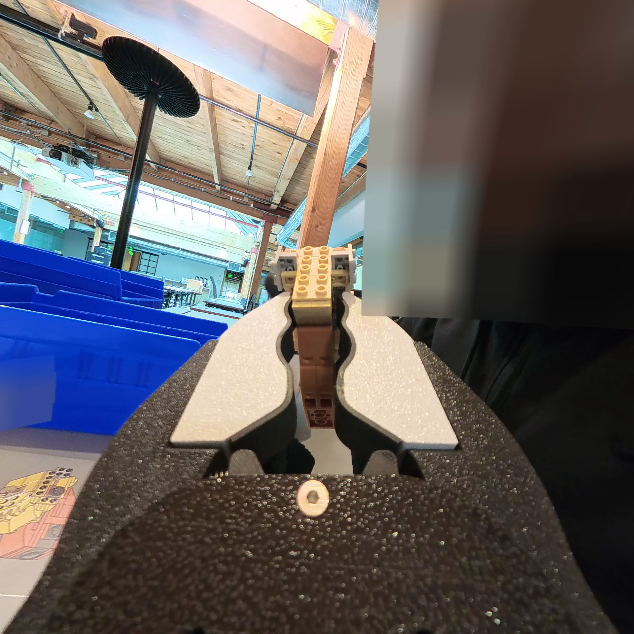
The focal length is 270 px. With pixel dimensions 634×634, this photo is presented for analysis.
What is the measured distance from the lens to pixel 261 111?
354.6 centimetres

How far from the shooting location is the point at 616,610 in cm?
16.1

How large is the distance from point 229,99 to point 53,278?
4.05 metres

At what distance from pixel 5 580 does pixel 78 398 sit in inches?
5.56

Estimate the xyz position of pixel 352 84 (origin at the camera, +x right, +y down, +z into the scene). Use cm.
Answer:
(24.1, -156.2, 178.6)

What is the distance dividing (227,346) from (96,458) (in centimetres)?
21.7

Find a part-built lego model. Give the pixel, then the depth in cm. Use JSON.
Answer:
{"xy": [314, 274], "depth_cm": 12.0}

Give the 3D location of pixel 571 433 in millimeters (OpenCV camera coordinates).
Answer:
(197, 91, 206)

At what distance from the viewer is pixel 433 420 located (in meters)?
0.07

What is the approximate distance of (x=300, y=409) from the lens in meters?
0.40

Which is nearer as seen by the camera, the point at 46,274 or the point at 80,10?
the point at 46,274

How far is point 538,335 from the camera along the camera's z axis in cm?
24.3

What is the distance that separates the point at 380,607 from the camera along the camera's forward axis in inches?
1.48

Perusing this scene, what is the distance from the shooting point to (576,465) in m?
0.20

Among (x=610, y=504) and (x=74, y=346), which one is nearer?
(x=610, y=504)

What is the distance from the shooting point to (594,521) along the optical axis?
18.3 cm

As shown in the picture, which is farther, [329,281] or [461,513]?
[329,281]

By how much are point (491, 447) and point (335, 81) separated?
7.893 feet
